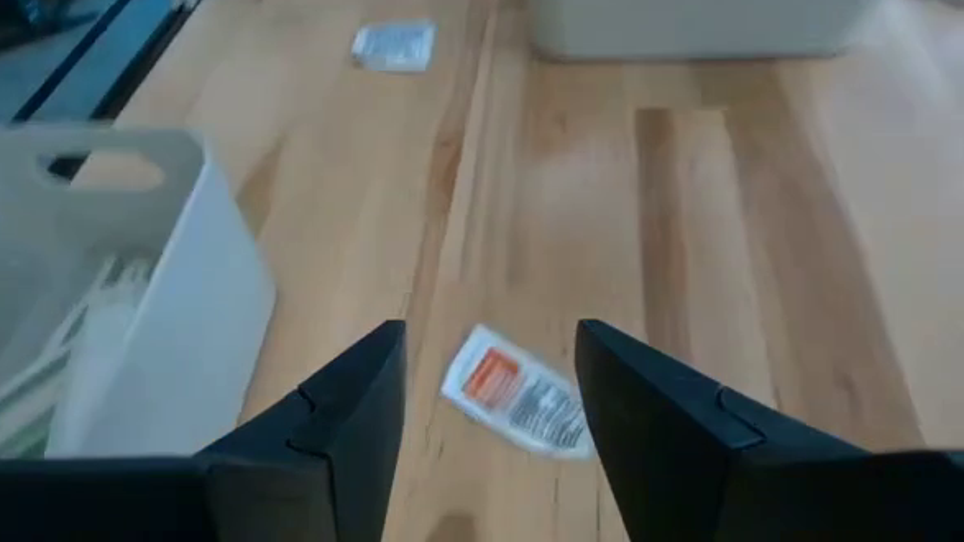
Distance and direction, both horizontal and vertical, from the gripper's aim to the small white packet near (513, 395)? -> 0.5 in to the right and 2.7 in down
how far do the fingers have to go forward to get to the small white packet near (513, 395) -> ~2.9 in
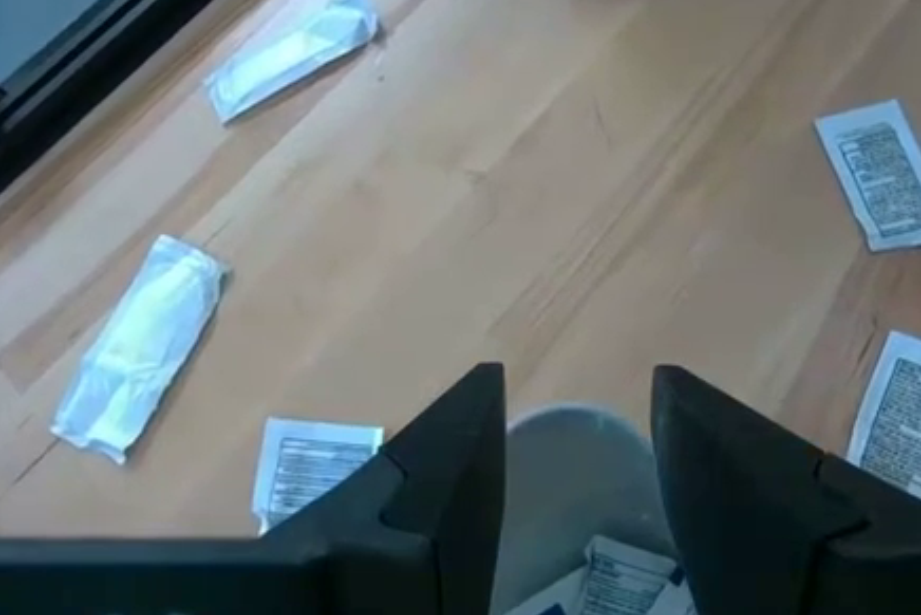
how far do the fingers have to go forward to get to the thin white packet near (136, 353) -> ~5.9 in
